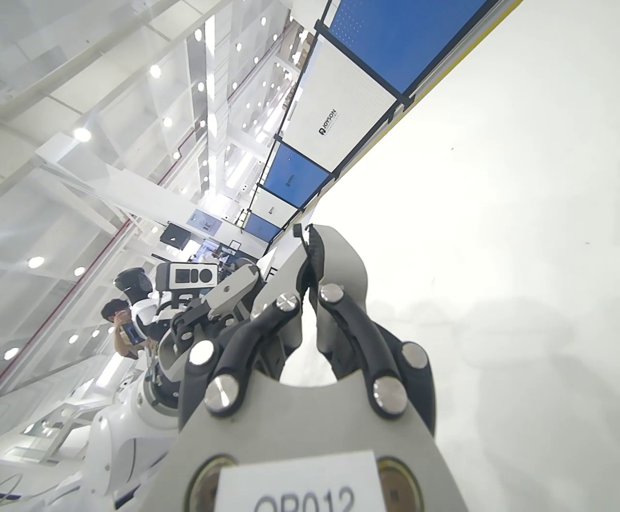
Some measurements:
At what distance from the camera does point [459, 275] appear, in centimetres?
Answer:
About 18.6 centimetres.
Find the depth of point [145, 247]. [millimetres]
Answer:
About 5912 millimetres.
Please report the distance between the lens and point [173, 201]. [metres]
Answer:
About 5.314 metres.
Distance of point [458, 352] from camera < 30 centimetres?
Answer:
Yes.
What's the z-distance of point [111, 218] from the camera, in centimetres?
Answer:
About 540.2 centimetres.
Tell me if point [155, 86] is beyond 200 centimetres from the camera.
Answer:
Yes.
